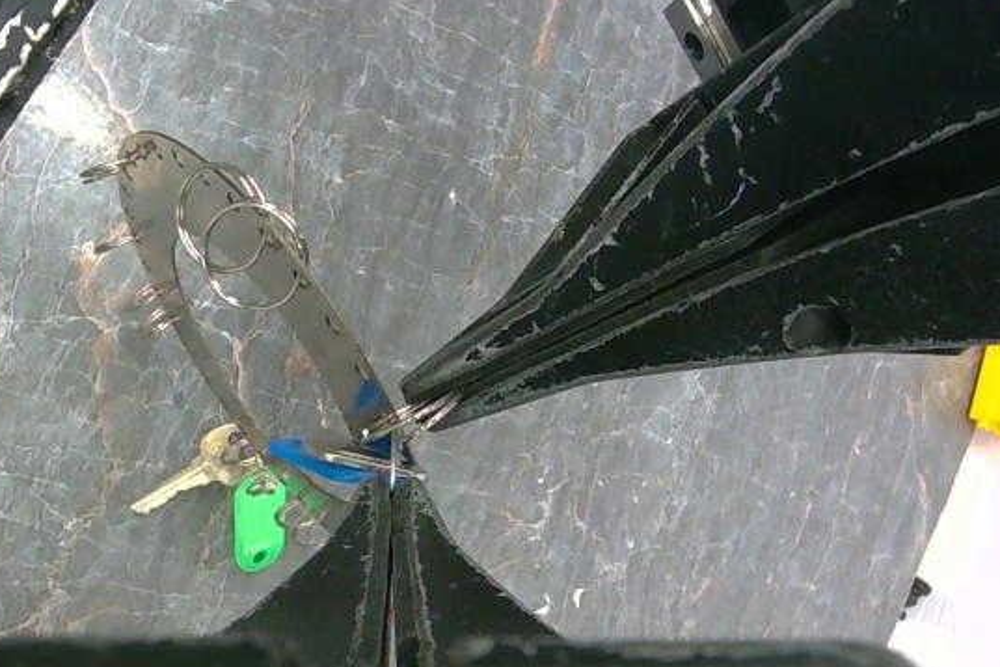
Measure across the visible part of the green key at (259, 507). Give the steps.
True size ≈ 4.2 cm
Edge pixels: (259, 472), (259, 571)
Apparent size = 571 − 472 = 99 px
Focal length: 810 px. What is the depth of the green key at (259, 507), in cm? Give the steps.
Distance = focal length × true size ÷ apparent size = 810 × 4.2 ÷ 99 = 34.4 cm
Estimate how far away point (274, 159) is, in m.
0.321
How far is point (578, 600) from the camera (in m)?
0.445
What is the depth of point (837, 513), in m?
0.575
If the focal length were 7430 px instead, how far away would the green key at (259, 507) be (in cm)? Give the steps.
Distance = focal length × true size ÷ apparent size = 7430 × 4.2 ÷ 99 = 315.2 cm
